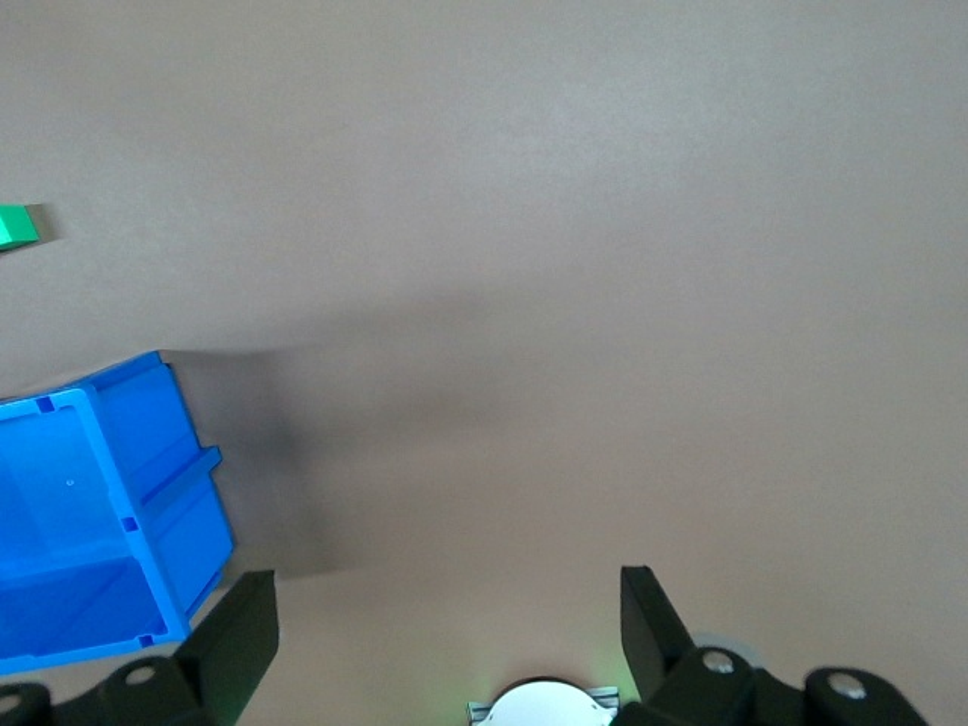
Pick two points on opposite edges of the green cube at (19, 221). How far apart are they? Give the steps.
Actual size ≈ 3.9 cm
Edge pixels: (19, 206), (19, 245)
Size in the image = 245 - 206 = 39 px
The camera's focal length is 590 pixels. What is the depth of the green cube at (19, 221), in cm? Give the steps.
Distance from the camera = focal length * actual size / size in the image = 590 * 3.9 / 39 = 59.0 cm
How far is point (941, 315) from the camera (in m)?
0.56
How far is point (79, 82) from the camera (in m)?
0.54
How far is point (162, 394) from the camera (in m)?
0.59
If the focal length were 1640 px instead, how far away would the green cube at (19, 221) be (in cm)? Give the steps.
Distance from the camera = focal length * actual size / size in the image = 1640 * 3.9 / 39 = 164.0 cm
